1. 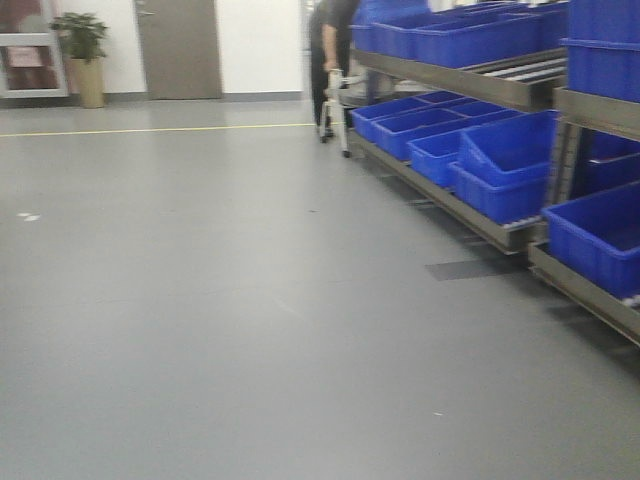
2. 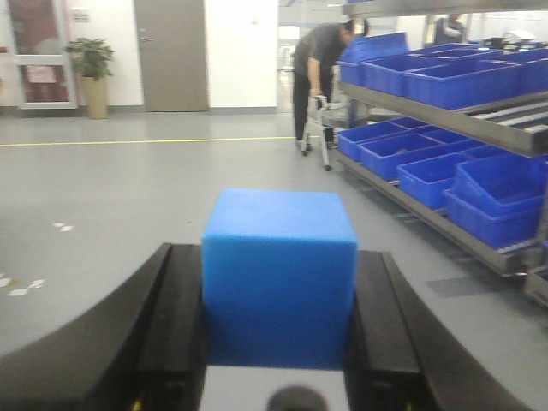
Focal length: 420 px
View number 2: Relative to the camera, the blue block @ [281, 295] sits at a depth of 4 inches.
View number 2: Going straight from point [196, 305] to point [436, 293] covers 78 inches.
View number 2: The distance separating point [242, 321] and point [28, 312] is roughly 74 inches.
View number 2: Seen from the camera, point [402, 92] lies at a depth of 91 inches.
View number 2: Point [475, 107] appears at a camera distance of 79 inches.
